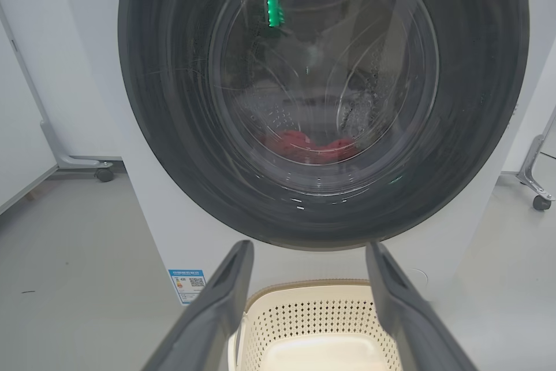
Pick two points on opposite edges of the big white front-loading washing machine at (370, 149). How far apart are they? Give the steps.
Physical size ≈ 56.0 cm
Edges: (120, 149), (508, 149)
Size in the image = 508 - 120 = 388 px
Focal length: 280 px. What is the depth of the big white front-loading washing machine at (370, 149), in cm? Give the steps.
Distance = focal length × physical size / size in the image = 280 × 56.0 / 388 = 40.4 cm
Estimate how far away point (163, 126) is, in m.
0.344
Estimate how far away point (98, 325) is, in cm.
57.6
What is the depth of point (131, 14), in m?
0.267
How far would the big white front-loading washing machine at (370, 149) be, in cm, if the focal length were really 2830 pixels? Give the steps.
Distance = focal length × physical size / size in the image = 2830 × 56.0 / 388 = 408.5 cm
